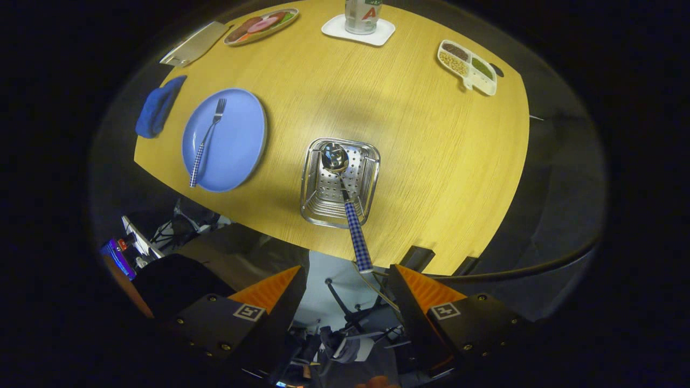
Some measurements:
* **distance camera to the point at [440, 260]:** 33.1cm
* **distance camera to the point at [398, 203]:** 29.1cm
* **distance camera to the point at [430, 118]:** 24.2cm
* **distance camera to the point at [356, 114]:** 24.6cm
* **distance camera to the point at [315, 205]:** 27.7cm
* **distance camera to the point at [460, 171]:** 26.8cm
